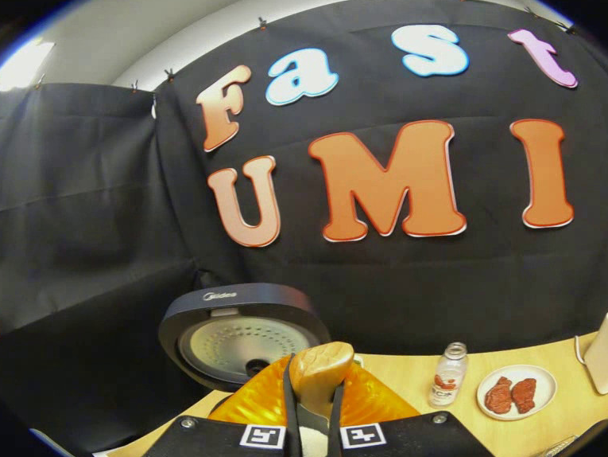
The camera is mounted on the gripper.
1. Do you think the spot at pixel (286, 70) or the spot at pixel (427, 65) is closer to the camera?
the spot at pixel (427, 65)
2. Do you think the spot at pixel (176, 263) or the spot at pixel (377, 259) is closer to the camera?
the spot at pixel (377, 259)
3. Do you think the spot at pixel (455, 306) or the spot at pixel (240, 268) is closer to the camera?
the spot at pixel (455, 306)
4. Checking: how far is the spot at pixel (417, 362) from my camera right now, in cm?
54.5 cm
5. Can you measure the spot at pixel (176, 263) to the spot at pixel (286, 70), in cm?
89.2 cm
